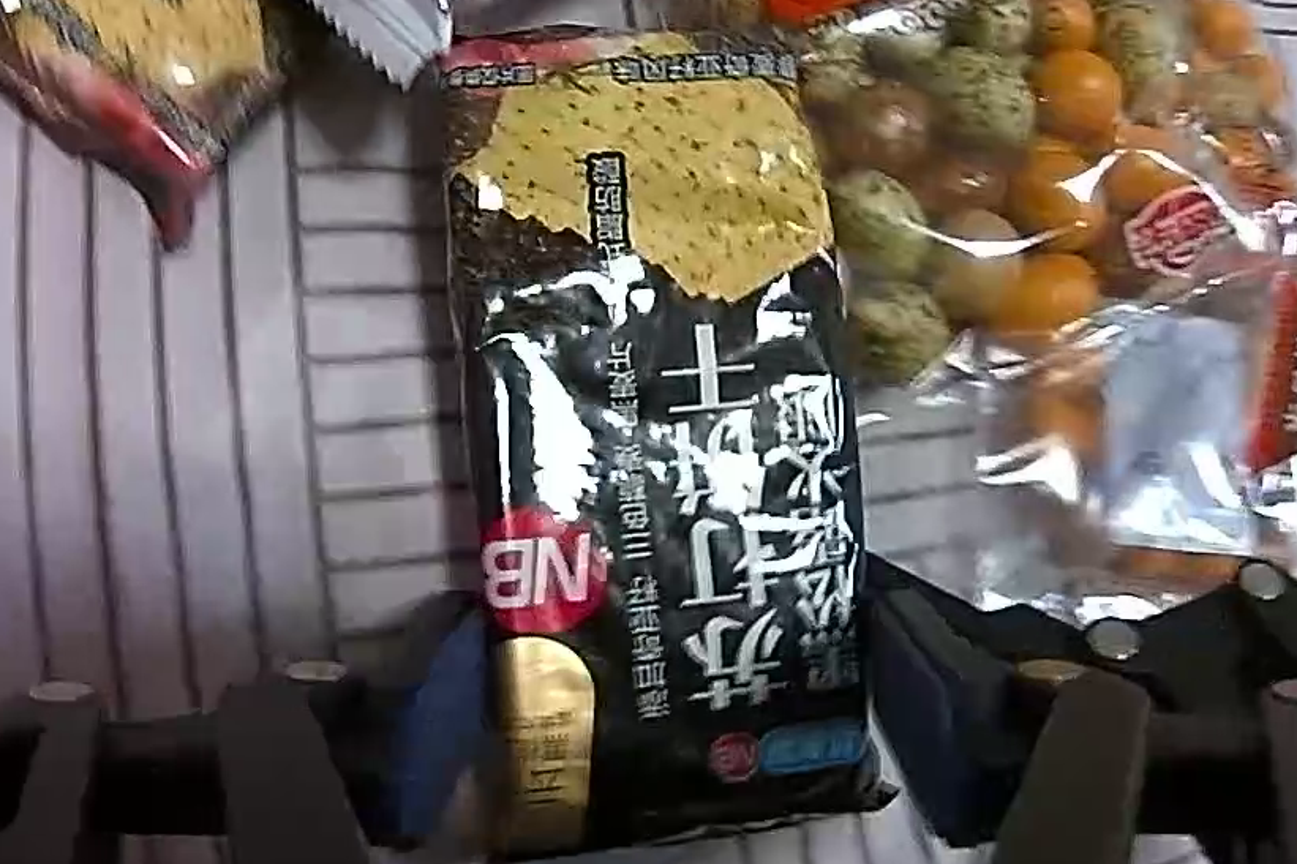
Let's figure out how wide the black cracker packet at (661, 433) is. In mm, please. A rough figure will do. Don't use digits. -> Fifty-one millimetres
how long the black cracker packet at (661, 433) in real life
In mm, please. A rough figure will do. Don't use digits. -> One hundred eight millimetres
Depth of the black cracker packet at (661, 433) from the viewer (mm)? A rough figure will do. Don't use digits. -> One hundred fifty millimetres
